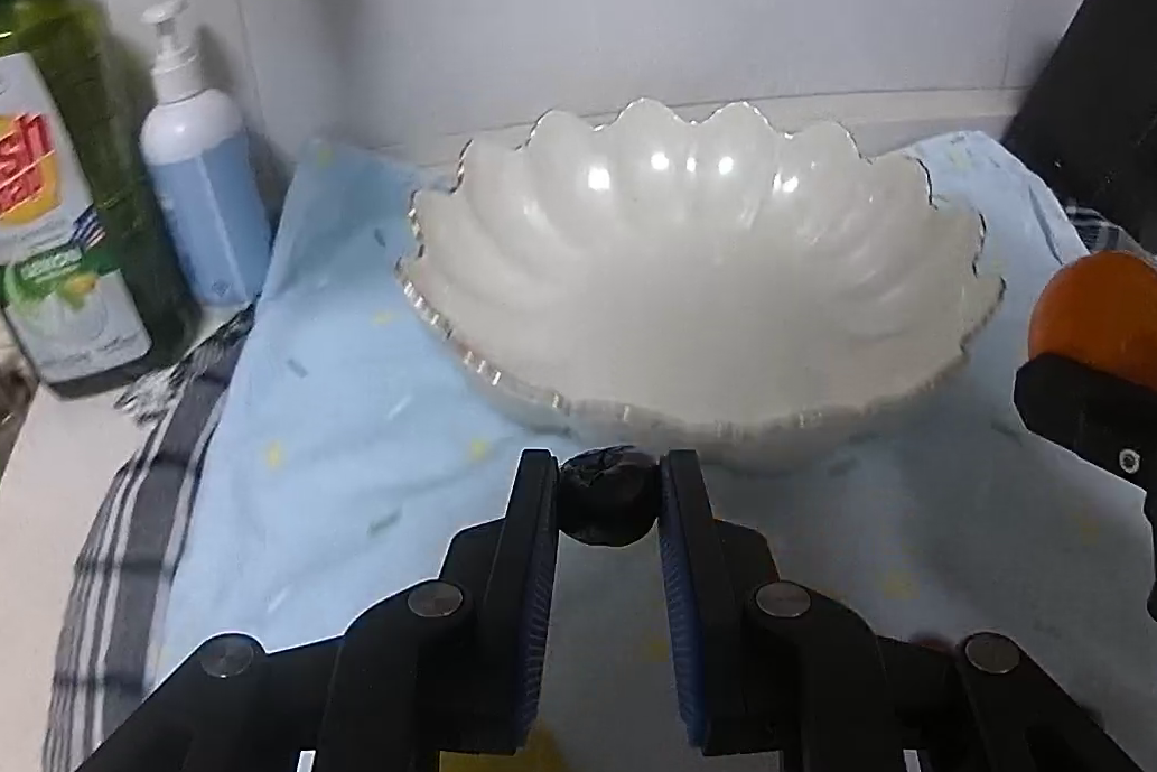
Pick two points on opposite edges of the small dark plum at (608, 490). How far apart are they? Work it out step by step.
Actual size ~ 1.8 cm
Edge pixels: (608, 447), (608, 547)
Apparent size = 547 - 447 = 100 px
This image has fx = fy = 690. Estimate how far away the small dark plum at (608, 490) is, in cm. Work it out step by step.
Depth = focal length * actual size / apparent size = 690 * 1.8 / 100 = 12.4 cm
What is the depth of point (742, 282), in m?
0.380
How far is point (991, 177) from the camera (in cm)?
45.8
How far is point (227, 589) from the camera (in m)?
0.221
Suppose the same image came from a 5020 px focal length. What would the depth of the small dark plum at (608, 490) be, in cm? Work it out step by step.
Depth = focal length * actual size / apparent size = 5020 * 1.8 / 100 = 90.4 cm
